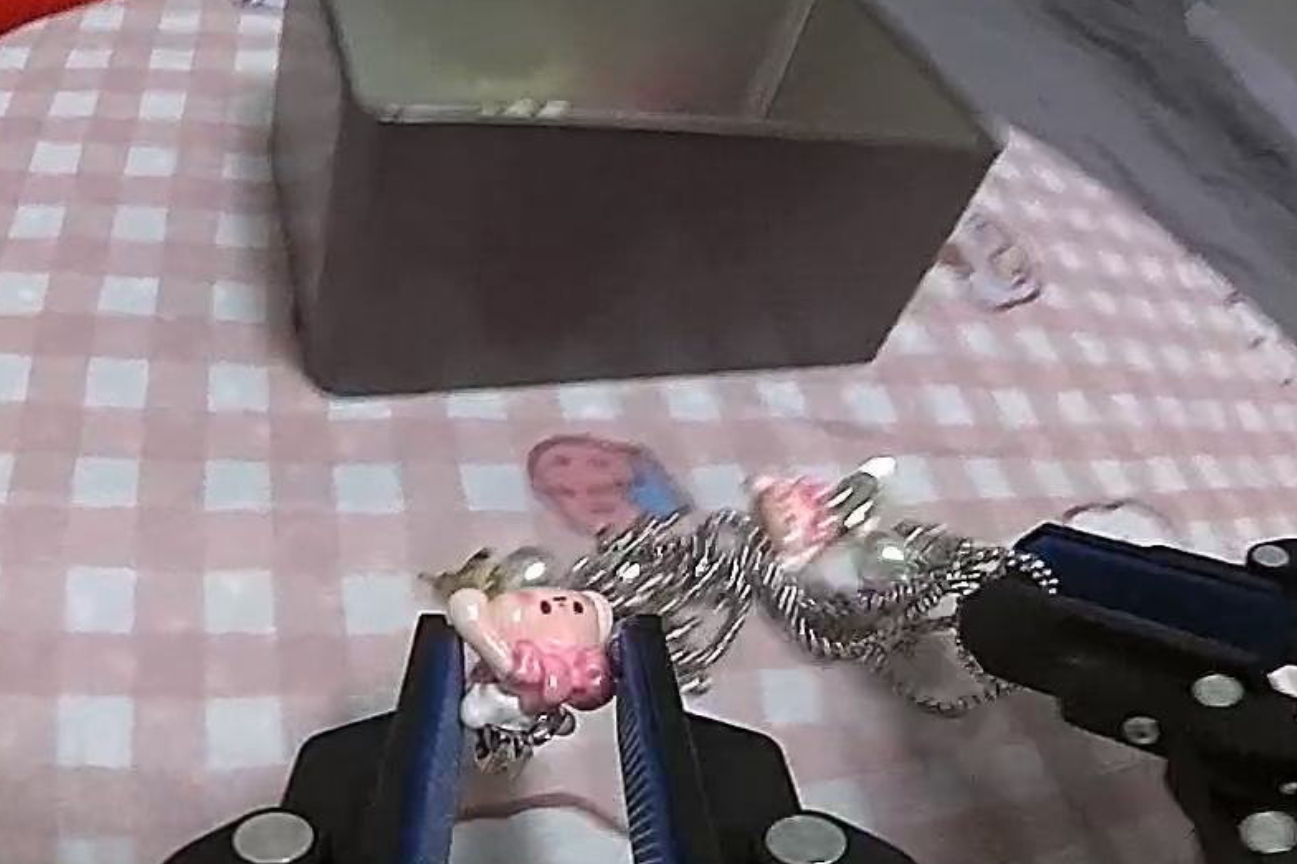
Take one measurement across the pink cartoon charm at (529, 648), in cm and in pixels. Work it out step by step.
True size ≈ 1.7 cm
Edge pixels: (529, 588), (529, 726)
Size in pixels = 726 - 588 = 138 px
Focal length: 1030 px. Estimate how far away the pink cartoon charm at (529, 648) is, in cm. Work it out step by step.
Distance from the camera = focal length · true size / size in pixels = 1030 · 1.7 / 138 = 12.7 cm
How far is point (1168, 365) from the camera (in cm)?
28.8
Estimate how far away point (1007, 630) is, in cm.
15.2
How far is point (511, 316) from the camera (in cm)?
19.4
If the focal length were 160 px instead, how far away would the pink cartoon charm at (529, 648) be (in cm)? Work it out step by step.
Distance from the camera = focal length · true size / size in pixels = 160 · 1.7 / 138 = 2.0 cm
